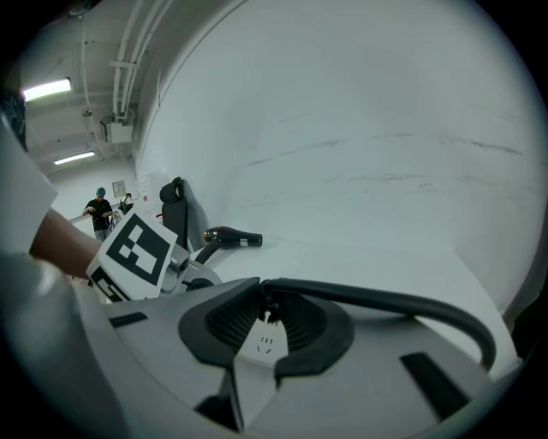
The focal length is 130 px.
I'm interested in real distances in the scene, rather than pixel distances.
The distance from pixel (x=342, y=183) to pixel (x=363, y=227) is 14.1 cm.
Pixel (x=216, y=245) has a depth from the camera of 43.7 cm.
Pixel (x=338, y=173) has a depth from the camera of 32.9 cm.
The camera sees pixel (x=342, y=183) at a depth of 33.1 cm.
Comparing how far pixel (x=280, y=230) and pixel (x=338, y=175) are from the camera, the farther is pixel (x=280, y=230).
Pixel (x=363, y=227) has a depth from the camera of 32.9 cm.
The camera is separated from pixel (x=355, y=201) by 32.4 cm.
